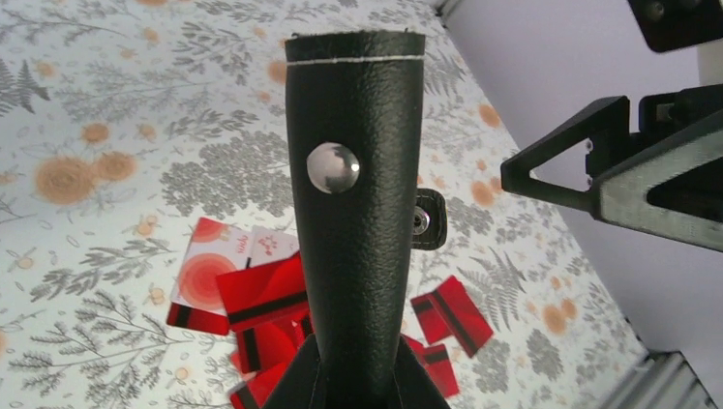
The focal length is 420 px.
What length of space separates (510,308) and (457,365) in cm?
12.3

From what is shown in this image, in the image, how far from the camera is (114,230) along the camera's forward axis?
14.01 inches

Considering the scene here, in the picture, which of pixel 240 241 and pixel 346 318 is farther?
pixel 240 241

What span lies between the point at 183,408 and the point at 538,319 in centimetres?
43.9

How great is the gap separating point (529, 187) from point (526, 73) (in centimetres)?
61.4

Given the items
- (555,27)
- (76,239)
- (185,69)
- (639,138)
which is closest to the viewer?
(639,138)

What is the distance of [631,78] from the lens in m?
0.626

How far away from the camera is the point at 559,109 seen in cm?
71.8

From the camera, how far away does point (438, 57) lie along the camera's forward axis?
28.51 inches

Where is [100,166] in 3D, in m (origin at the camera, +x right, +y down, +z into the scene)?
(-0.239, -0.034, 0.373)

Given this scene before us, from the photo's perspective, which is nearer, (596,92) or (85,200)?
(85,200)

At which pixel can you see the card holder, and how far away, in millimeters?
(358, 168), 53 millimeters

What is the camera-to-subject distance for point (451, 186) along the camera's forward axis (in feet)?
1.935

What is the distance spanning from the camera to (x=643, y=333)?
699 mm

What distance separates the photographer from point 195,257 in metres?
0.378

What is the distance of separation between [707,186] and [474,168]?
450 mm

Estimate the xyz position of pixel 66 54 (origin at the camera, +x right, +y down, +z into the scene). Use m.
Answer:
(-0.294, -0.150, 0.405)

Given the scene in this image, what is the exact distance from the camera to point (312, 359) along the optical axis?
78 mm
